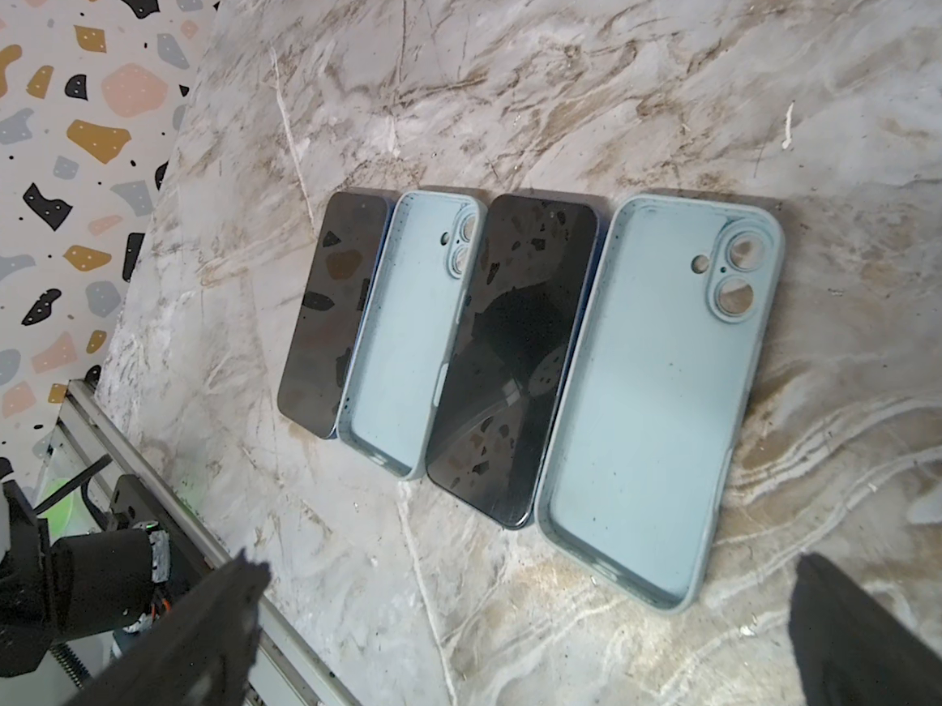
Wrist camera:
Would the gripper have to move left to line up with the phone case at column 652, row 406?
no

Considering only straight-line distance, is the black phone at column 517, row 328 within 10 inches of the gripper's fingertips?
yes

